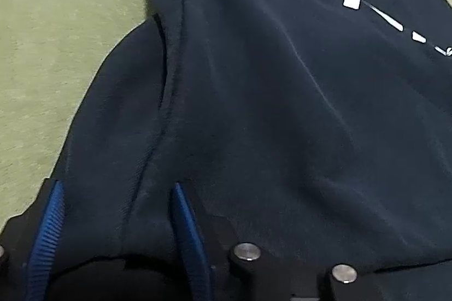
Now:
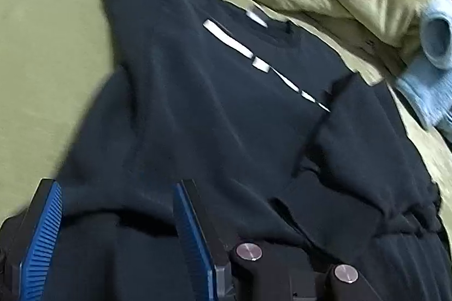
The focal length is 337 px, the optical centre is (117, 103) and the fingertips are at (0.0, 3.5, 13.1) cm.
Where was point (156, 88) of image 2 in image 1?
[194, 37]
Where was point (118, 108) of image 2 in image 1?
[142, 75]
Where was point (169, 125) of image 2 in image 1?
[215, 91]
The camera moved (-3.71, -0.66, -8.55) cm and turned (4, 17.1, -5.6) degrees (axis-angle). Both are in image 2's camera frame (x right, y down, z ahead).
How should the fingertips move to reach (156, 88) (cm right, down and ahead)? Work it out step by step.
Match in image 1: (194, 37)
Lens distortion: small
Corrected for the turn = (194, 37) rotated by (-4, -17.1, 5.6) degrees = (97, 65)
Disparity in x = 97 − 156 = -59 px
Pixels from centre = 97 − 117 = -20 px
Depth = (focal length × move right − pixels from centre × move ahead) ÷ disparity = (337 × (-3.71) − (-20) × (-8.55)) ÷ (-59) = (-1250.27 − 171) ÷ (-59) = -1421.27 ÷ (-59) = 24.1 cm
Right of the camera = (x − centre x) × depth ÷ focal length = (156 − 117) × 24.1 ÷ 337 = 2.8 cm
Down from the camera = (y − centre y) × depth ÷ focal length = (88 − 103) × 24.1 ÷ 337 = -1.1 cm
From the fingertips = (right, down, depth) − fingertips = (2.8, -1.1, 24.1) − (0.0, 3.5, 13.1) = (2.8, -4.6, 11.0) cm
Between the fingers? no
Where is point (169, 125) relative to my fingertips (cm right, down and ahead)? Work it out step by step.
Match in image 1: (215, 91)
Lens distortion: small
Corrected for the turn = (215, 91) rotated by (-4, -17.1, 5.6) degrees = (111, 119)
Disparity in x = 111 − 169 = -58 px
Pixels from centre = 111 − 117 = -6 px
Depth = (focal length × move right − pixels from centre × move ahead) ÷ disparity = (337 × (-3.71) − (-6) × (-8.55)) ÷ (-58) = (-1250.27 − 51.3) ÷ (-58) = -1301.57 ÷ (-58) = 22.4 cm
Right of the camera = (x − centre x) × depth ÷ focal length = (169 − 117) × 22.4 ÷ 337 = 3.5 cm
Down from the camera = (y − centre y) × depth ÷ focal length = (125 − 103) × 22.4 ÷ 337 = 1.5 cm
From the fingertips = (right, down, depth) − fingertips = (3.5, 1.5, 22.4) − (0.0, 3.5, 13.1) = (3.5, -2.0, 9.3) cm
Between the fingers? no
